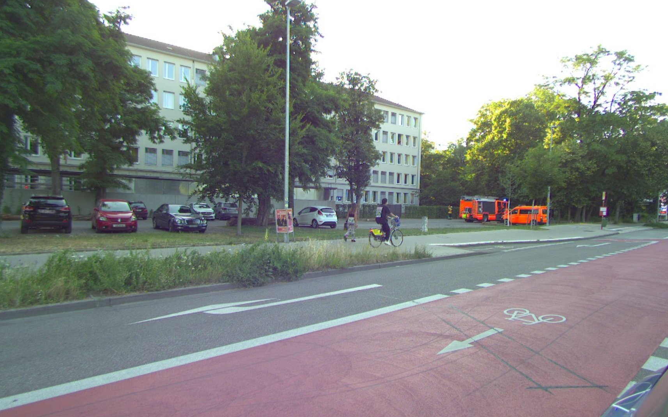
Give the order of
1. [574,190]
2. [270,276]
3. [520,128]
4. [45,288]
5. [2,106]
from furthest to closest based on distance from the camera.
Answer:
1. [520,128]
2. [574,190]
3. [2,106]
4. [270,276]
5. [45,288]

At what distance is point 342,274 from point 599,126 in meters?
50.1

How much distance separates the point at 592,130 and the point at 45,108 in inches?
2109

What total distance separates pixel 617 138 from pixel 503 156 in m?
15.9

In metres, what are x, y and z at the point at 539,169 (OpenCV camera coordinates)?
(15.75, -2.89, 30.74)

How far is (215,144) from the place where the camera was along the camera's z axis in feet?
60.7

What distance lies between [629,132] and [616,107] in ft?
16.4

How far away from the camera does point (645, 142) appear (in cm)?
4582

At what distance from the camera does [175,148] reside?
144 feet

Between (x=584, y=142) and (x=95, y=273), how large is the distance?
2262 inches

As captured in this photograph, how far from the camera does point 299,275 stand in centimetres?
871

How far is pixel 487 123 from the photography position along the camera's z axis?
2740 inches

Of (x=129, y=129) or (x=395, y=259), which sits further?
(x=129, y=129)

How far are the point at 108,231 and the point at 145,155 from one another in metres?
27.1

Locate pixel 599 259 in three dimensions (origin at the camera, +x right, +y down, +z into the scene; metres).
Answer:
(8.65, 1.61, 13.14)

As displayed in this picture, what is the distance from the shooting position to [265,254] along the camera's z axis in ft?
27.6

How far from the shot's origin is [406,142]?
220 ft

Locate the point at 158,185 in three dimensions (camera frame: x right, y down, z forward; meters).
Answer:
(-15.99, -2.07, 34.50)

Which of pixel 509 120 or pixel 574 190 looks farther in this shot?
pixel 509 120

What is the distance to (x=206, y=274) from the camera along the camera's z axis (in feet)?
25.3

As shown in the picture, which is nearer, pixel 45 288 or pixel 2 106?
pixel 45 288

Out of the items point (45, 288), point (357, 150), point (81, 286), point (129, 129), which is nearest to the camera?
point (45, 288)

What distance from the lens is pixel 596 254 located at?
48.6ft
